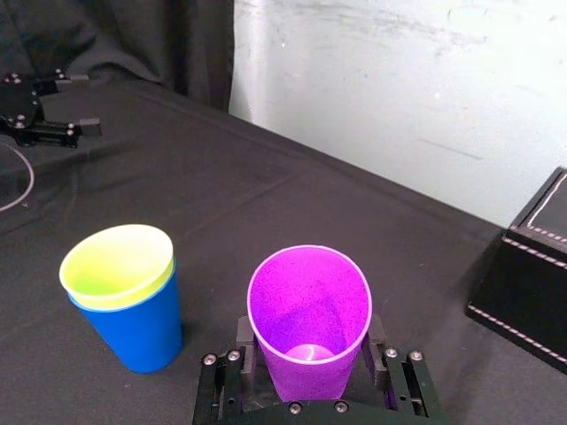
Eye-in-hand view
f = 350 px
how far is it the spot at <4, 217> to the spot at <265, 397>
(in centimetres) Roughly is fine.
The distance is about 37 centimetres.

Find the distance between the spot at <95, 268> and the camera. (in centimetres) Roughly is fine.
Its depth is about 23 centimetres.

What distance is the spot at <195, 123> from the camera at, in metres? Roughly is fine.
Estimated at 0.62 metres.

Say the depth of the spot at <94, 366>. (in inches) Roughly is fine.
About 10 inches from the camera.

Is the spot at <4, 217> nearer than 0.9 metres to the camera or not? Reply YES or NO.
YES

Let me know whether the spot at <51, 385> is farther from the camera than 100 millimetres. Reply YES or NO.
YES

